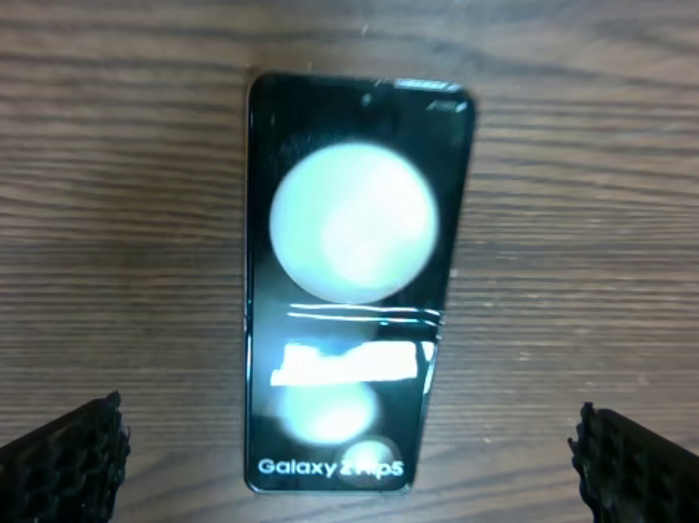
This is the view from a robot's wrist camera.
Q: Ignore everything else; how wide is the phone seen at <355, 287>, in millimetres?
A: 70 millimetres
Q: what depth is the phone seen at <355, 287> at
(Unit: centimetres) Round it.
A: 17 centimetres
